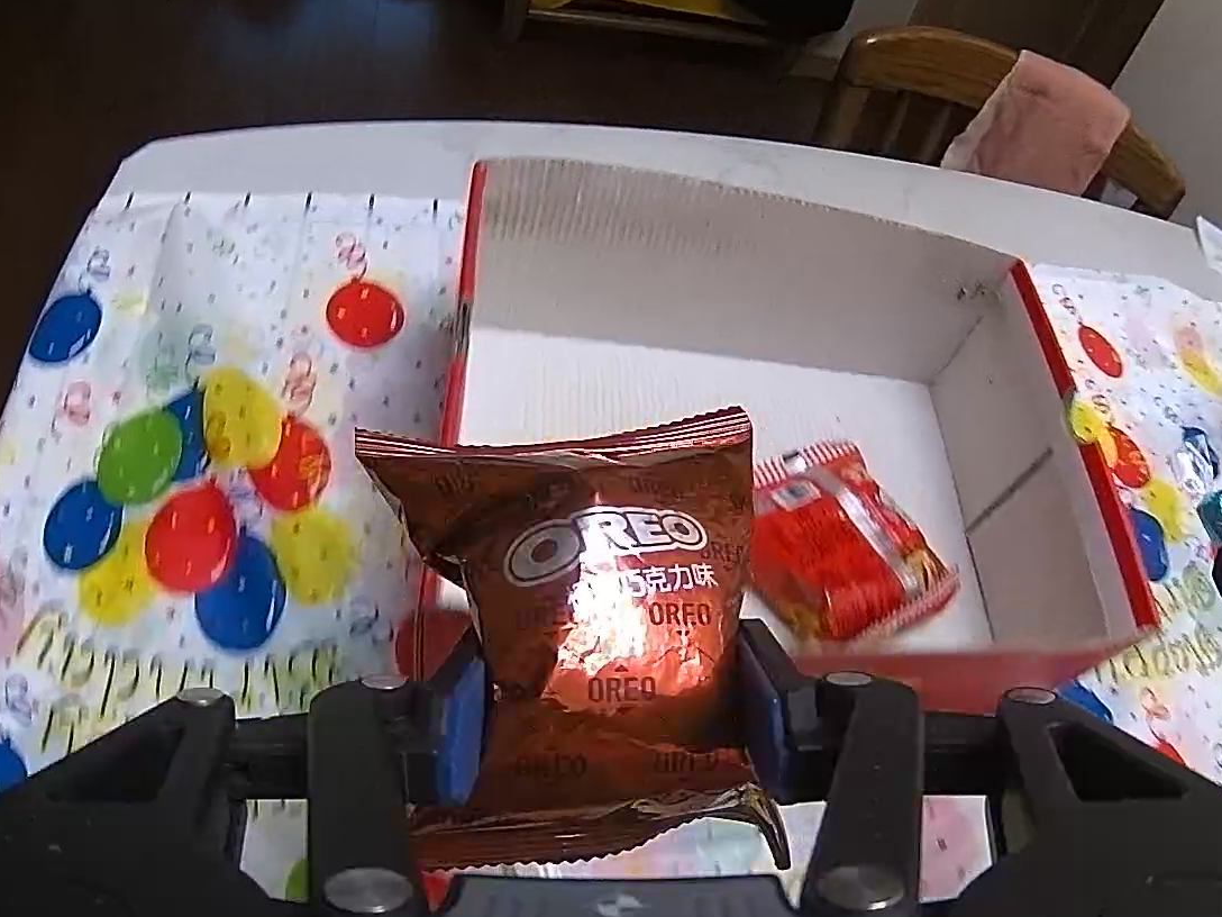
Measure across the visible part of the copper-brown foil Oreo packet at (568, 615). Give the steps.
True size ≈ 7.3 cm
Endpoints: (553, 443), (590, 856)
Size in the image = sqrt((590 - 553)^2 + (856 - 443)^2) = 415 px
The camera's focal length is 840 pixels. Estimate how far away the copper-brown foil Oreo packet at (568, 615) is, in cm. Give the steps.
Distance = focal length * true size / size in the image = 840 * 7.3 / 415 = 14.8 cm
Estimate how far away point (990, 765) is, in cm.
9.0
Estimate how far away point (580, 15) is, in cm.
186.7
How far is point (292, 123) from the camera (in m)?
1.637
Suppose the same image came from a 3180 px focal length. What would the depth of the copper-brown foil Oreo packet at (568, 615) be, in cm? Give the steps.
Distance = focal length * true size / size in the image = 3180 * 7.3 / 415 = 55.9 cm
